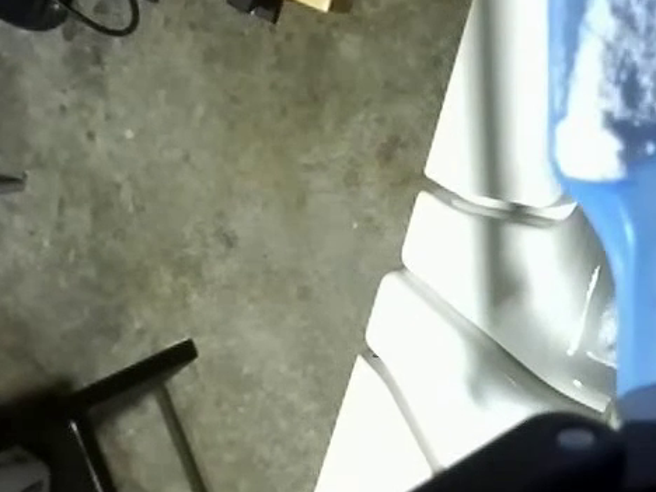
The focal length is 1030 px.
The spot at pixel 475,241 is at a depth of 0.61 metres.
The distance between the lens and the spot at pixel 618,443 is 0.12 metres.
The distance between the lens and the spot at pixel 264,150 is 1.70 metres.
